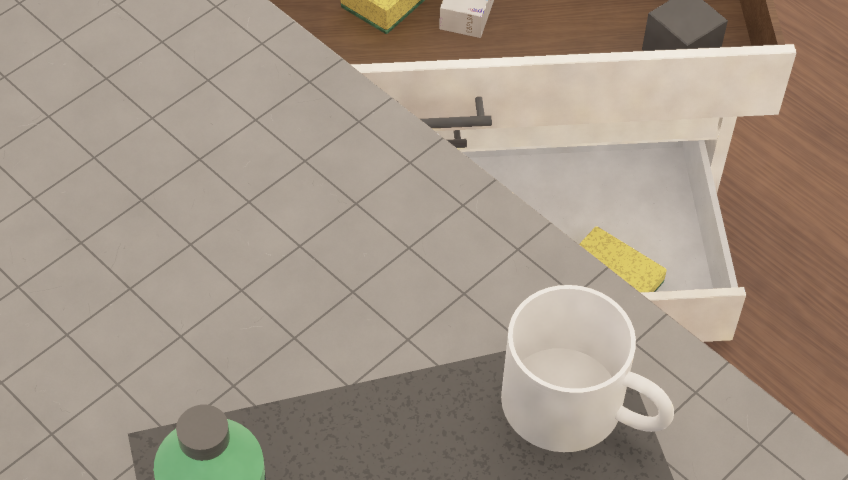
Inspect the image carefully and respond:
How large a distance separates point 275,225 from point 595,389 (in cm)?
29.6

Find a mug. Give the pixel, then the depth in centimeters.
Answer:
(574, 357), 117.7 centimeters

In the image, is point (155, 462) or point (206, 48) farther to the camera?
point (206, 48)

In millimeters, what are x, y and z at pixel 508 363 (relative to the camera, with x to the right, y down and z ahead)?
(55, 81, 1108)

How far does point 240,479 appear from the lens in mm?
994

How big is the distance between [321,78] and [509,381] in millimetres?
338

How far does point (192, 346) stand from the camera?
1.18 m

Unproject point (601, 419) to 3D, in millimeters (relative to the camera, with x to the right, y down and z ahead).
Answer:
(117, 118, 1115)

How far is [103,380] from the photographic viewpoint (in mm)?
1165

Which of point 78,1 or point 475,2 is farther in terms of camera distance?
point 475,2

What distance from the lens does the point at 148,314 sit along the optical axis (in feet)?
3.93

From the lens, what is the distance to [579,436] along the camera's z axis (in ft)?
3.68

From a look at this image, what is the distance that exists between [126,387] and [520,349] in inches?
10.71

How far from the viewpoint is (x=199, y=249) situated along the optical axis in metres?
1.23

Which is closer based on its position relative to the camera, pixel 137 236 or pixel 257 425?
pixel 257 425

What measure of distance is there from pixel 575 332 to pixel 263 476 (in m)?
0.26

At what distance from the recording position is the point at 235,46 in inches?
53.15

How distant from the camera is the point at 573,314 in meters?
1.15
